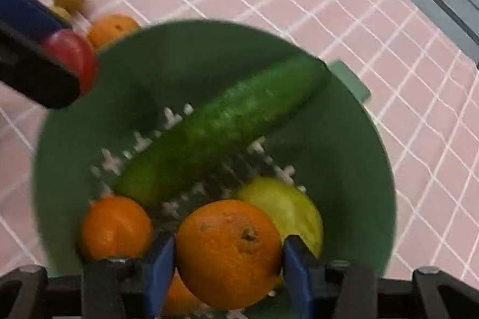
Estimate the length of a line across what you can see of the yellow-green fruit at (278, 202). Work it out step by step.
True size ≈ 5.4 cm
Endpoints: (253, 180), (323, 243)
Size in pixels = √((323 - 253)² + (243 - 180)²) = 94 px
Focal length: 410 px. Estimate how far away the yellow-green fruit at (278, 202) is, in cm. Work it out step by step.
Distance from the camera = focal length × true size / size in pixels = 410 × 5.4 / 94 = 23.6 cm
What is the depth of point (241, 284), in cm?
13.4
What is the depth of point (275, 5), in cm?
36.7
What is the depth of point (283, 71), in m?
0.226
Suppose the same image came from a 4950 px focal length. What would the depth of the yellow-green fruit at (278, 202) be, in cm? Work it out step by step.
Distance from the camera = focal length × true size / size in pixels = 4950 × 5.4 / 94 = 284.4 cm
